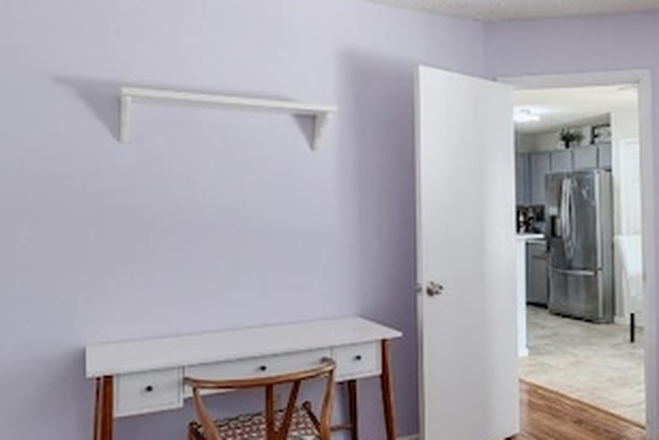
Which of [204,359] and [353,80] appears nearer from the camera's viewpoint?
[204,359]

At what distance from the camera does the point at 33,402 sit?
267 centimetres

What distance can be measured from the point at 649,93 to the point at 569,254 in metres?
4.19

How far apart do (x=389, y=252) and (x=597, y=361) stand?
9.23 feet

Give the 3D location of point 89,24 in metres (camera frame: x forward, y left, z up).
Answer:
(2.84, 0.91, 0.76)

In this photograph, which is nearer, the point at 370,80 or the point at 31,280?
the point at 31,280

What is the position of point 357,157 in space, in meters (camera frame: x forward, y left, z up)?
(3.22, -0.16, 0.30)

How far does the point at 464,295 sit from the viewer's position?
3126 millimetres

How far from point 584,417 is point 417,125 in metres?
2.12

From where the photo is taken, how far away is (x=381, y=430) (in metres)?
3.19

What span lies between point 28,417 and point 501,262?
7.25 ft

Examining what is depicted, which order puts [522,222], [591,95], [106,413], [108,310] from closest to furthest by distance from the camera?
1. [106,413]
2. [108,310]
3. [591,95]
4. [522,222]

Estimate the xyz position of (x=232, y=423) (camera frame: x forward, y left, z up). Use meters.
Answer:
(2.52, 0.35, -0.79)

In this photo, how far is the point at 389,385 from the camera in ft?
8.87

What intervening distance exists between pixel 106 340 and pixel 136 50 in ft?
3.91

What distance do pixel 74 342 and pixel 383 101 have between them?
1.76 metres

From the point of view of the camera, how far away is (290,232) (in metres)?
3.07

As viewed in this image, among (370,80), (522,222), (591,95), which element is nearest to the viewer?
(370,80)

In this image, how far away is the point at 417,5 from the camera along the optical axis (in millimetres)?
3296

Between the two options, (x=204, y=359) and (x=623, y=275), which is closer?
(x=204, y=359)

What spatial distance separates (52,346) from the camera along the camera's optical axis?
2.70m

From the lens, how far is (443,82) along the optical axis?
3.09 m

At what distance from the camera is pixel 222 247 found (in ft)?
9.65
